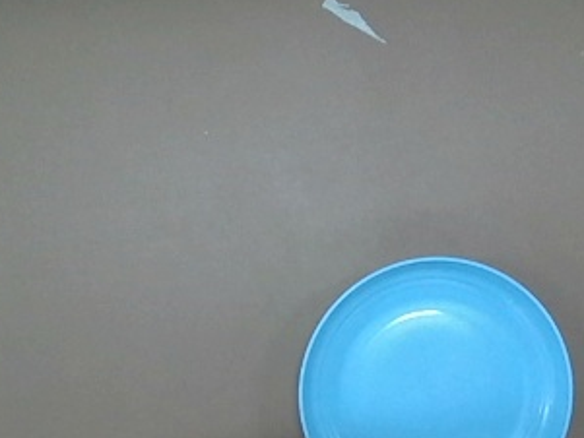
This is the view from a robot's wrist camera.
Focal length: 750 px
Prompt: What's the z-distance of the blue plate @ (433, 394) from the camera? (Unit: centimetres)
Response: 54.2 cm

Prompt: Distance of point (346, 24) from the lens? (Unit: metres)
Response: 0.575 m

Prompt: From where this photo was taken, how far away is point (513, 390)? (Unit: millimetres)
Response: 540 mm

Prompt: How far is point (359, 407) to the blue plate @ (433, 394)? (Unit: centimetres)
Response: 5.6 cm

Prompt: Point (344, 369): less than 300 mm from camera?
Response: no

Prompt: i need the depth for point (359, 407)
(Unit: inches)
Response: 21.3 in

